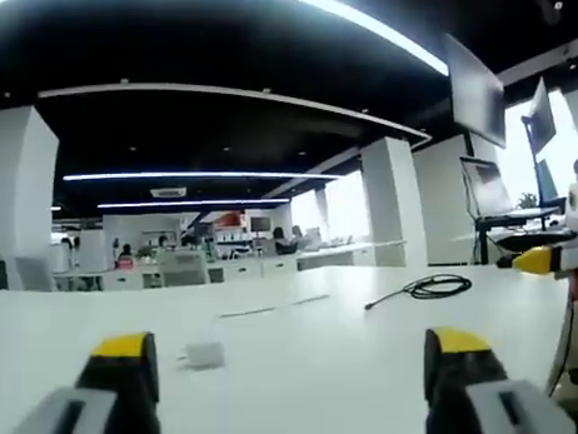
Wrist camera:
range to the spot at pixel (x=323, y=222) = 6.3 m
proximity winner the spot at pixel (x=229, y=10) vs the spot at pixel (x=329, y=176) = The spot at pixel (x=229, y=10)
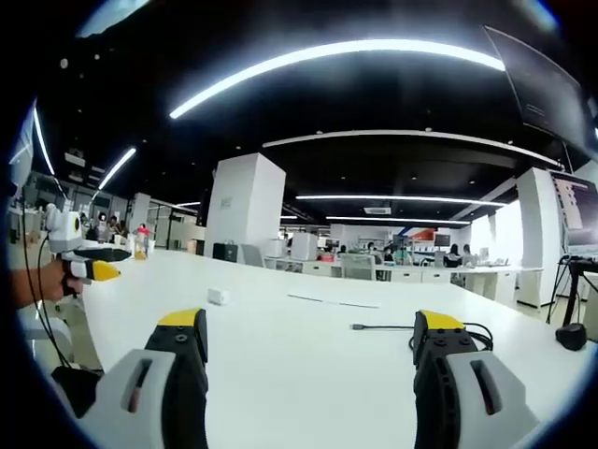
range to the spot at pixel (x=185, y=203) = 5.2 m
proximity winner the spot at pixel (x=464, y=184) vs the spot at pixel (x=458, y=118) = The spot at pixel (x=458, y=118)
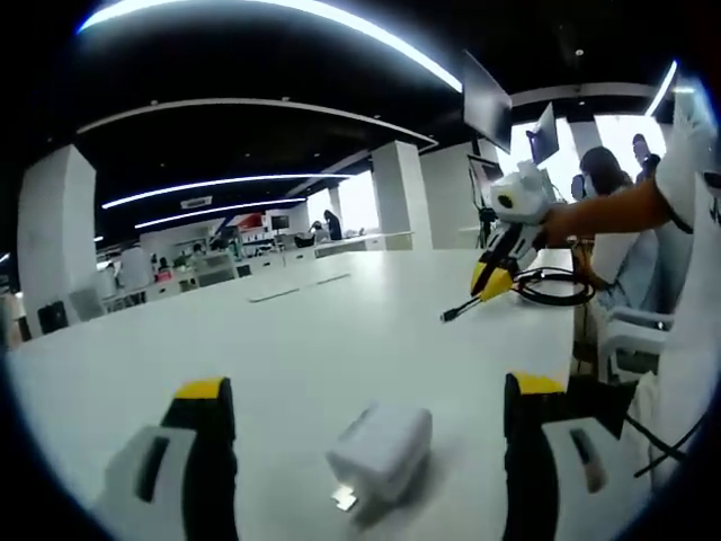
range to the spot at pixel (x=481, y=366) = 0.2 m
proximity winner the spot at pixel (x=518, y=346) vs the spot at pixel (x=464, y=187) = The spot at pixel (x=518, y=346)
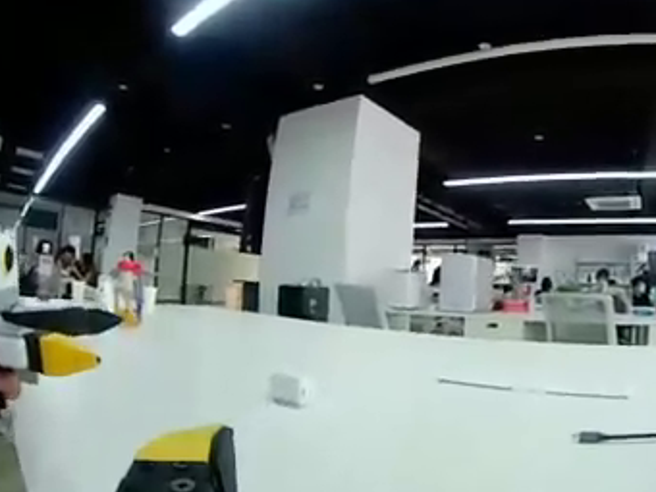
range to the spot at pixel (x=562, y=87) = 2.9 m
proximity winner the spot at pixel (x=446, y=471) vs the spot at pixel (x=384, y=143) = The spot at pixel (x=446, y=471)
